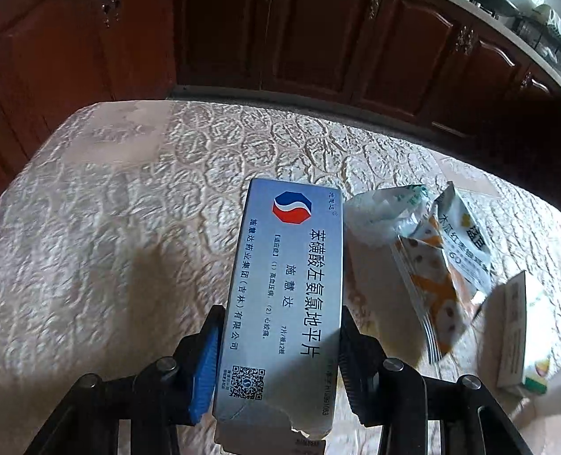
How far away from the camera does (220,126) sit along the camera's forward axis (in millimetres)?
238

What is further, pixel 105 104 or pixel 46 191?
pixel 105 104

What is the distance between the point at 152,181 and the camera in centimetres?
19.3

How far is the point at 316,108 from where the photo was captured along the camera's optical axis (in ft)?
4.070

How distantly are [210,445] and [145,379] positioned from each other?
0.075 meters

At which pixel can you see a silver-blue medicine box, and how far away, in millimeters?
(287,296), 109 millimeters

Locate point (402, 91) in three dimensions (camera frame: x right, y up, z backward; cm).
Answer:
(57.4, 65.3, -109.2)

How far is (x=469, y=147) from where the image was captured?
4.206ft

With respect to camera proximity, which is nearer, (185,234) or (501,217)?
(185,234)

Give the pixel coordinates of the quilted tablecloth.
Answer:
(105,247)

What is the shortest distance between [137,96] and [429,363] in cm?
105.8

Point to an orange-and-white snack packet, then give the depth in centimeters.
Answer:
[438,278], 14.3 centimeters

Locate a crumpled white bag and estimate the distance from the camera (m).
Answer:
[381,216], 0.167 m

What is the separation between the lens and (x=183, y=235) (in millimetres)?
172

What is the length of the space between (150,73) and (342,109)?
0.882 m

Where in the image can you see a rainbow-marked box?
(523, 331)

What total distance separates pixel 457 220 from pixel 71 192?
1.052 feet

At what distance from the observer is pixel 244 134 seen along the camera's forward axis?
0.236 m

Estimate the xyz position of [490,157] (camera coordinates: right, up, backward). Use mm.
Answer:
(1305, 468, -1298)

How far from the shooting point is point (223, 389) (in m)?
0.089

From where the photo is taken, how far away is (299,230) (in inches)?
4.93

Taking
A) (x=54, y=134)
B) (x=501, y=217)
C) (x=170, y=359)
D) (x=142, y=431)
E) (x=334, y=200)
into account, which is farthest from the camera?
(x=501, y=217)
